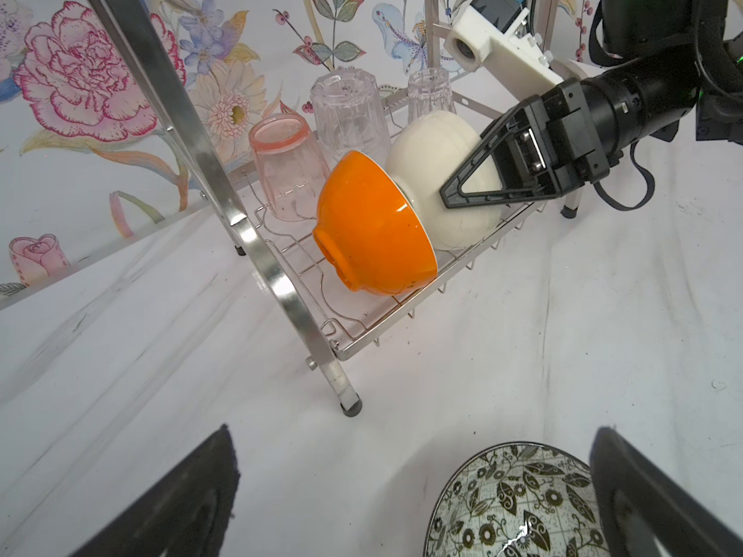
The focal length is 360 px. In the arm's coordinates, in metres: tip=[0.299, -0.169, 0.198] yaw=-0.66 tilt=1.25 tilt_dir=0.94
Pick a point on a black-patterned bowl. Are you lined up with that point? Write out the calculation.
Black-patterned bowl: pixel (513, 520)
Spot straight below the gripper: (431, 544)
Error right in the image ≈ 0.051 m
Error up in the image ≈ 0.016 m
Image right, in the arm's axes = (cos(yaw), sin(yaw)) = (cos(-0.66), sin(-0.66)) = (0.790, -0.613)
Image up, in the arm's axes = (-sin(yaw), cos(yaw)) = (0.613, 0.790)
Move = error right × image right + error up × image up = 0.051 × (0.790, -0.613) + 0.016 × (0.613, 0.790) = (0.050, -0.019) m
Goal = tip + move = (0.299, -0.169) + (0.050, -0.019) = (0.349, -0.188) m
Distance to move = √(0.050² + (-0.019)²) = 0.053 m
Lined up (within 0.02 m)? 0.053 ≥ 0.02, so no
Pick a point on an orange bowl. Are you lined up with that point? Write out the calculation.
Orange bowl: pixel (370, 236)
Spot straight below the gripper: (431, 544)
Error right in the image ≈ -0.030 m
Error up in the image ≈ 0.141 m
Image right, in the arm's axes = (cos(yaw), sin(yaw)) = (cos(-0.66), sin(-0.66)) = (0.790, -0.613)
Image up, in the arm's axes = (-sin(yaw), cos(yaw)) = (0.613, 0.790)
Move = error right × image right + error up × image up = -0.030 × (0.790, -0.613) + 0.141 × (0.613, 0.790) = (0.063, 0.130) m
Goal = tip + move = (0.299, -0.169) + (0.063, 0.130) = (0.362, -0.039) m
Distance to move = √(0.063² + 0.130²) = 0.144 m
Lined up (within 0.02 m)? 0.144 ≥ 0.02, so no
